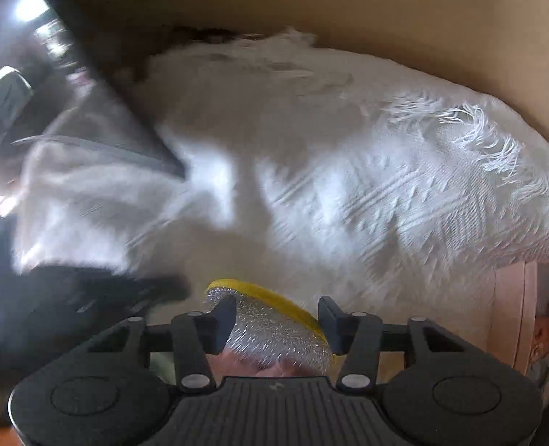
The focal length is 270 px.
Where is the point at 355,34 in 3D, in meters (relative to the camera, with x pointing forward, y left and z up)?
(0.169, -0.062, 0.149)

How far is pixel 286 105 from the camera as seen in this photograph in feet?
0.671

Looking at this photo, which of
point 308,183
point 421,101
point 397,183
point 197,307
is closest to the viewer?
point 421,101

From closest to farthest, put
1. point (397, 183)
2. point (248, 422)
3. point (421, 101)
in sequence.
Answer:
point (248, 422) → point (421, 101) → point (397, 183)

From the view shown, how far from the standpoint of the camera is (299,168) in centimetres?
22.1

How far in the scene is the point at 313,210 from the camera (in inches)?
9.00

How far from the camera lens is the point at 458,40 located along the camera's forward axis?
0.418ft

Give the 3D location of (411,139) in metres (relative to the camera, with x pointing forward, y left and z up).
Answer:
(0.172, -0.099, 0.062)

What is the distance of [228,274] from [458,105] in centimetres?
24.2

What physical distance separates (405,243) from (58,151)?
0.528 m

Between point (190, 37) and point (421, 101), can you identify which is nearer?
point (421, 101)

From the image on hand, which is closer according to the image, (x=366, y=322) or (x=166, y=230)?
(x=366, y=322)

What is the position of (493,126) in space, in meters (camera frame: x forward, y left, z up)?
(0.132, -0.148, 0.068)

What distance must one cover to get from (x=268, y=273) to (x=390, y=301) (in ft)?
0.374

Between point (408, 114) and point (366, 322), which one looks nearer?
point (366, 322)

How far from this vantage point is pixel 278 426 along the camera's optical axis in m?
0.041

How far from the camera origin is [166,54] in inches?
7.90

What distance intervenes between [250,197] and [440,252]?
0.574ft

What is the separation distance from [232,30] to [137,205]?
206 millimetres

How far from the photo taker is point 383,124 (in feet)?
0.580

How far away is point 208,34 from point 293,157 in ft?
0.468

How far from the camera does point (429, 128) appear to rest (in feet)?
0.527

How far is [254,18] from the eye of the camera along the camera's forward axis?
183 millimetres
